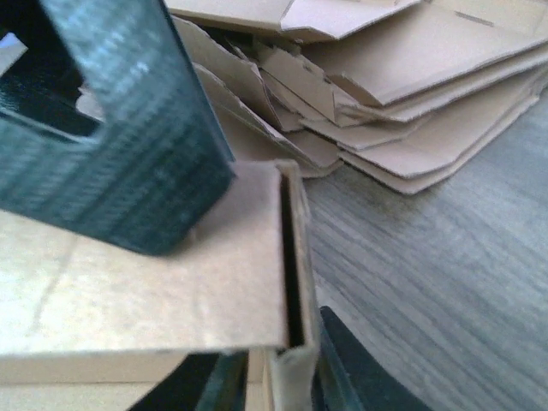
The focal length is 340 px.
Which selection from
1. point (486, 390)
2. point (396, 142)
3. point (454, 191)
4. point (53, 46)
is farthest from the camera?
point (396, 142)

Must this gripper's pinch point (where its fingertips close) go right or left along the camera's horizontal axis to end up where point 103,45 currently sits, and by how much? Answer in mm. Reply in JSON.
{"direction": "left", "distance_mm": 20}

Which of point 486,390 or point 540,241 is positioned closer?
point 486,390

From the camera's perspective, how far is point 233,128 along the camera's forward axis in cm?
23.4

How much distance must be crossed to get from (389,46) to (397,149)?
0.500 feet

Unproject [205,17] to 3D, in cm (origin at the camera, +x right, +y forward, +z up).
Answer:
(-5.4, 26.7, 15.1)

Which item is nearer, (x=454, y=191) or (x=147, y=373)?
(x=147, y=373)

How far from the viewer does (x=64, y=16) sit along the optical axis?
35mm

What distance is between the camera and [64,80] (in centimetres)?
10.7

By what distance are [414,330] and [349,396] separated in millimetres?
122

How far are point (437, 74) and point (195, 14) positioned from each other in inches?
8.11

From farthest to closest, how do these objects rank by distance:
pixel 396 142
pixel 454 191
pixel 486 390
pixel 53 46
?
1. pixel 396 142
2. pixel 454 191
3. pixel 486 390
4. pixel 53 46

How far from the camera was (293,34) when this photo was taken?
9.40 inches

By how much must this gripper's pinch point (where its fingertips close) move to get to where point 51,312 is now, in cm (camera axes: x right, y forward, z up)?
(-3.8, -4.0, 1.7)

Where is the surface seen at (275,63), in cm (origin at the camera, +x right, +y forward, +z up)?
(0.2, 28.1, 11.9)

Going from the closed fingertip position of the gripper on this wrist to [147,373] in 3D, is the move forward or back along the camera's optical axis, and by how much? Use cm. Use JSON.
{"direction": "forward", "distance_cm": 5.0}

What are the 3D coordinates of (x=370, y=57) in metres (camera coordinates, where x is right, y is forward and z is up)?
(0.092, 0.313, 0.139)

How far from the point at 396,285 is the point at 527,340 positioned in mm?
61

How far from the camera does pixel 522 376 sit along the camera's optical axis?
14.5 centimetres

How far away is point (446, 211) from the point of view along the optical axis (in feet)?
0.688

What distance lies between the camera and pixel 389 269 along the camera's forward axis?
0.608 feet

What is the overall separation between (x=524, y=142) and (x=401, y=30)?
0.178 metres

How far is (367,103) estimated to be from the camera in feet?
0.799

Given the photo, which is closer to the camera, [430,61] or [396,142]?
[396,142]

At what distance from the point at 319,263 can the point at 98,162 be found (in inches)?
6.42

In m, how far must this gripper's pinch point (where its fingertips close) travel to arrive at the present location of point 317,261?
0.100

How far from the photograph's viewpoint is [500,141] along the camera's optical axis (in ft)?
0.823
